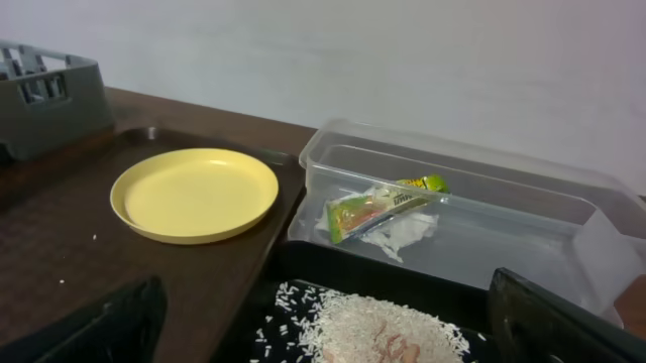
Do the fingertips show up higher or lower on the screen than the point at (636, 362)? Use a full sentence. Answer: The fingertips are higher in the image.
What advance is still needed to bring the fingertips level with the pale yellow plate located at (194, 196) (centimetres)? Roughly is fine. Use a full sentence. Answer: Only counting the approach direction, the pale yellow plate located at (194, 196) is forward of the fingertip plane by 28 centimetres.
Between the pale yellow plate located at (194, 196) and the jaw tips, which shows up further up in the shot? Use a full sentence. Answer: The pale yellow plate located at (194, 196) is further up in the shot.
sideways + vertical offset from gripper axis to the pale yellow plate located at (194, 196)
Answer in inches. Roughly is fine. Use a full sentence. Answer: To center the pale yellow plate located at (194, 196) on the tool axis, the gripper moves 6 inches left and 4 inches down.
